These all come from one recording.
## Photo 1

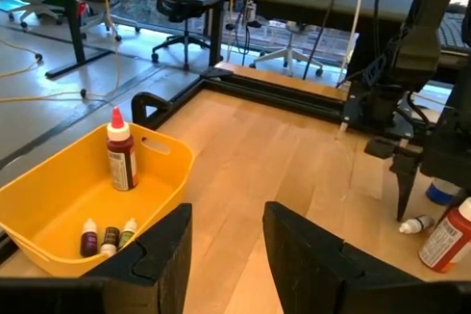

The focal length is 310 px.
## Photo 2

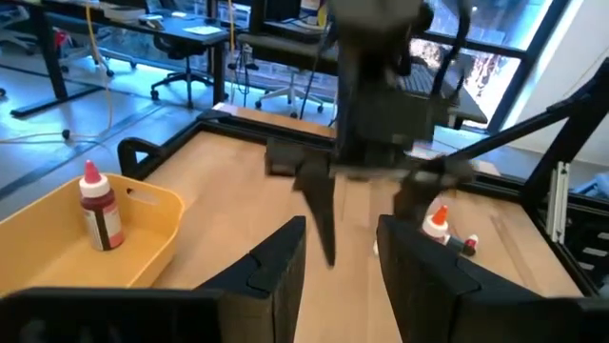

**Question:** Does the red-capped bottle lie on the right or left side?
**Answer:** left

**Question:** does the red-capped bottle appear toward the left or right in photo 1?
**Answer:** left

